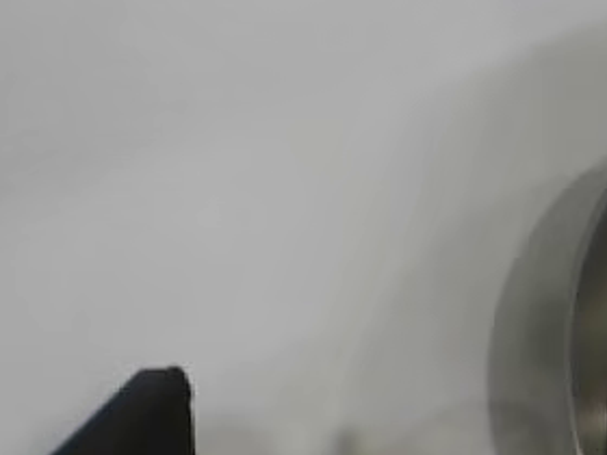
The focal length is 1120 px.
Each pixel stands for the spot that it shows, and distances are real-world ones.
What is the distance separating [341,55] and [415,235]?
76mm

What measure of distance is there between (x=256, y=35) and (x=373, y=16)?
46 millimetres

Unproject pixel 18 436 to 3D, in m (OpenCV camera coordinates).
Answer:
(-0.095, 0.070, 0.389)

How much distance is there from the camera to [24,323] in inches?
15.71

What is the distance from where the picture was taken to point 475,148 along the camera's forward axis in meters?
0.416

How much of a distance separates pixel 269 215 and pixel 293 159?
23 millimetres

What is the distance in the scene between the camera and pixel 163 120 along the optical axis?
1.376 feet

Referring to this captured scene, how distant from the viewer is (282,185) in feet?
1.353

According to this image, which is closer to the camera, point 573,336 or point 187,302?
point 573,336

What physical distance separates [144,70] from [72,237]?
0.068 m

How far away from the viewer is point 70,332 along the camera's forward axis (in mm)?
398

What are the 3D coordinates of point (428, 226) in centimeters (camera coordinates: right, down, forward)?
(4.6, 0.0, 40.8)

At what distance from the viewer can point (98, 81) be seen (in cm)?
42.4

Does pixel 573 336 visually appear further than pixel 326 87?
No

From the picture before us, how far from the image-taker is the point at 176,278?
1.323ft

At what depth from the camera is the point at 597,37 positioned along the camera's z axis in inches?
16.87

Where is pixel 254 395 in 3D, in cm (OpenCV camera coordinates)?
(-1.7, 5.8, 39.2)

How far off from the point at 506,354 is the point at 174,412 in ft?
0.973

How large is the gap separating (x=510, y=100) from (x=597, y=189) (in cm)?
4.7

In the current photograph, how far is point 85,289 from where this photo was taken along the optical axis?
40.2cm
